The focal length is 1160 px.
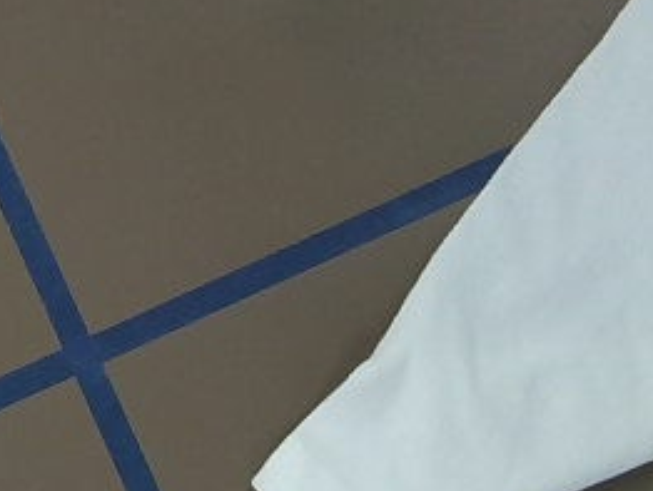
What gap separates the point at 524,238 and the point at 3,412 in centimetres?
18.1

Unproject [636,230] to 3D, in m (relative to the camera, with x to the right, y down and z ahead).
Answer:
(0.101, -0.005, 0.406)

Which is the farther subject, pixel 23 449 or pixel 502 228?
pixel 502 228

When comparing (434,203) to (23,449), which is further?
(434,203)

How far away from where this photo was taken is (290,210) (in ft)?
1.286

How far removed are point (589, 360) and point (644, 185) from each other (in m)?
0.063

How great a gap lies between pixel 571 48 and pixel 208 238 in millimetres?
141

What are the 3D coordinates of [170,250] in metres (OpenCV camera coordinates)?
(-0.052, 0.002, 0.383)

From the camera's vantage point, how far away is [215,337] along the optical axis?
38.0cm

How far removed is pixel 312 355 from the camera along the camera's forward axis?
1.263 ft

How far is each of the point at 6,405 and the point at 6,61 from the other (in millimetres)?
117

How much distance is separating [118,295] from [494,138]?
0.453ft

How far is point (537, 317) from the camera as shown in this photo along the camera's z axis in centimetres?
39.2

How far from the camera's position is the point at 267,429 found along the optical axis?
0.378 m

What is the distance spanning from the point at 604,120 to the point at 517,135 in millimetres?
30

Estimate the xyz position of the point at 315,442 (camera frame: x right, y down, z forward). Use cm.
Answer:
(-0.4, 6.3, 37.3)

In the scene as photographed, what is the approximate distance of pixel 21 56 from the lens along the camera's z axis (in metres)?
0.387

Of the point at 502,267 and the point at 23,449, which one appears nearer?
the point at 23,449

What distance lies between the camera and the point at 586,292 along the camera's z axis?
398 millimetres

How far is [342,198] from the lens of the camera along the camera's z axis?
1.298ft

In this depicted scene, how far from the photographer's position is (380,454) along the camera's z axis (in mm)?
373
